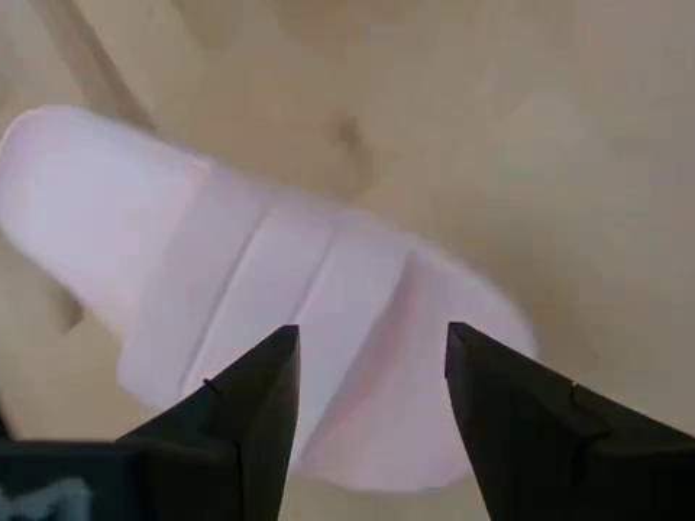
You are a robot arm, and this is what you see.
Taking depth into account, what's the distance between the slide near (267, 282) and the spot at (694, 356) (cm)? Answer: about 14.0 centimeters
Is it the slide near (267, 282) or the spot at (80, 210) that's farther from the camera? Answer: the spot at (80, 210)
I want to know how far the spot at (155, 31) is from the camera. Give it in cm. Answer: about 22.7 centimeters
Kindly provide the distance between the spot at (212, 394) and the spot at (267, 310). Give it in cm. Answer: about 8.3 centimeters
